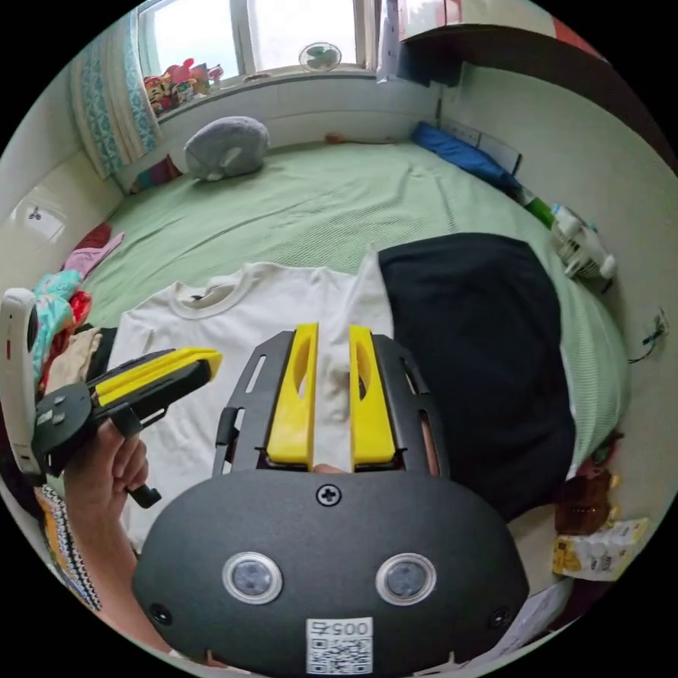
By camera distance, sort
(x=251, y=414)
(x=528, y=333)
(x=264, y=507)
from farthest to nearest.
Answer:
(x=528, y=333)
(x=251, y=414)
(x=264, y=507)

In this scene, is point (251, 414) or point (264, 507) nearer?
point (264, 507)

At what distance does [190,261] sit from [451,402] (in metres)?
0.65

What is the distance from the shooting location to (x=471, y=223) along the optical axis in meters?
0.52

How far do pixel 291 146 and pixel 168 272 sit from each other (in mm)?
1227

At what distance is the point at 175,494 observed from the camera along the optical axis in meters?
0.23

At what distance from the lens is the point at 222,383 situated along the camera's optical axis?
318 millimetres

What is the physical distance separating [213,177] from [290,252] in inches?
35.46

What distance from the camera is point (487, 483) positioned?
163 mm

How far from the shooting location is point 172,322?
1.254ft

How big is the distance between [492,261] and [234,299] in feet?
1.53

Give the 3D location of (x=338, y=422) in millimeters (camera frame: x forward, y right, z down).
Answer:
(272, -1, 111)

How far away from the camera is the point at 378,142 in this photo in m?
0.98

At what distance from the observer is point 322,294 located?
1.307 feet

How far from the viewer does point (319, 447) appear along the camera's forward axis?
0.25m

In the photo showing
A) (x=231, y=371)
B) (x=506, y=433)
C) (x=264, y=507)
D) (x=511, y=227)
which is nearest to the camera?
(x=264, y=507)

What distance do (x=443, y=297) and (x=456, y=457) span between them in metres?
0.19

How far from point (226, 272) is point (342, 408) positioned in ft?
1.30

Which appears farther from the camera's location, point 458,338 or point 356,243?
point 356,243

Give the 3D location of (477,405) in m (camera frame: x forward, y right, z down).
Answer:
(0.189, 0.143, 0.069)

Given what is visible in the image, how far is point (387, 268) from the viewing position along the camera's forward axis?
0.30 metres

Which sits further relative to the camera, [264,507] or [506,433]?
[506,433]

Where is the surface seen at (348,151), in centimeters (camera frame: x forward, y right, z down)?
(89.3, 5.3, -102.2)
